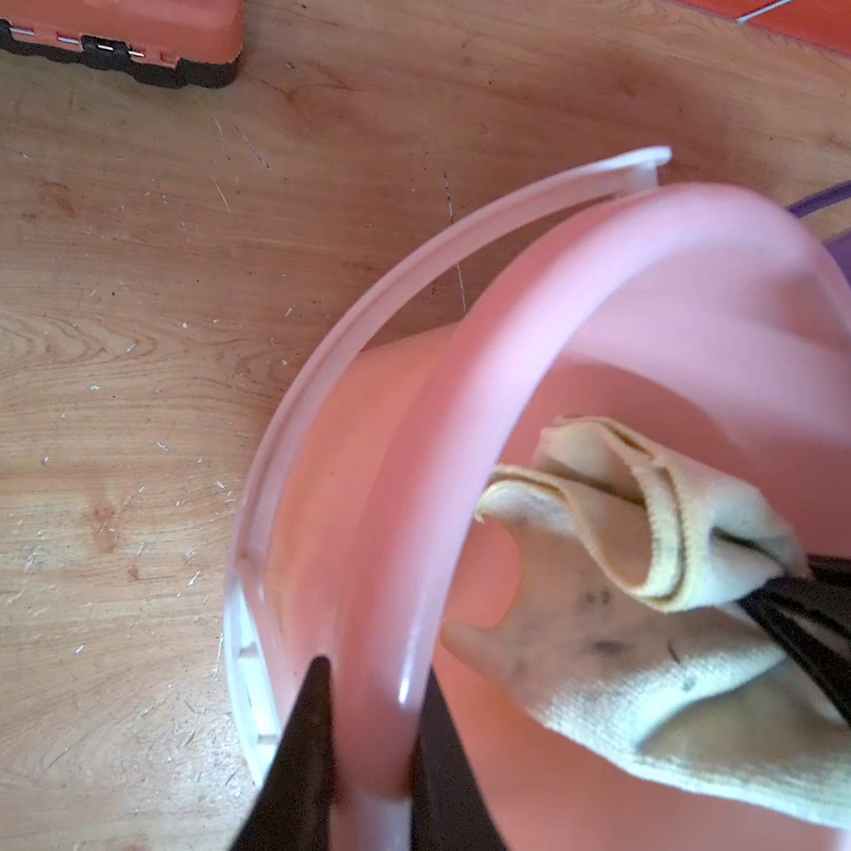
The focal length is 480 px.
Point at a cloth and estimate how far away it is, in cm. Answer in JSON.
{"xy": [667, 704], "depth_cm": 15.0}
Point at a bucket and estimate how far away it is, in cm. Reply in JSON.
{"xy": [412, 415], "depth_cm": 7.5}
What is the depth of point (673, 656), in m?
0.15
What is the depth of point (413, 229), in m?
0.34
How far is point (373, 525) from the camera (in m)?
0.07
